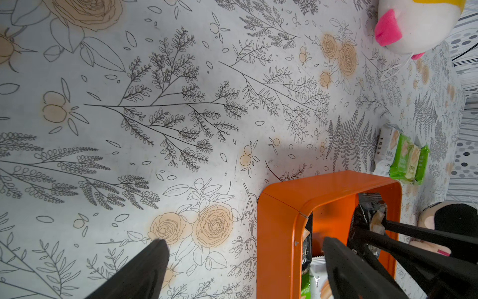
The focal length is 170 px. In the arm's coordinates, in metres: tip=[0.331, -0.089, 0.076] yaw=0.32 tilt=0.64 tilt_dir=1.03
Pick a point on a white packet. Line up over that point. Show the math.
White packet: at (389, 137)
Spot straight below the gripper: (206, 204)
Offset right in the picture ~ 0.302 m
Offset up in the picture ~ 0.057 m
Picture right, in the arm's axes = (cos(yaw), sin(yaw)) = (cos(0.32), sin(0.32)) = (0.949, 0.315)
Picture up, in the arm's axes = (-sin(yaw), cos(yaw)) = (-0.315, 0.949)
Move = offset right * picture right + offset up * picture up = 0.302 * (0.949, 0.315) + 0.057 * (-0.315, 0.949) = (0.269, 0.149) m
Target = tip + move = (0.331, -0.089) + (0.269, 0.149) = (0.600, 0.060) m
Length of the move = sqrt(0.269**2 + 0.149**2) = 0.308 m
Already lined up (within 0.02 m)? 0.308 >= 0.02, so no
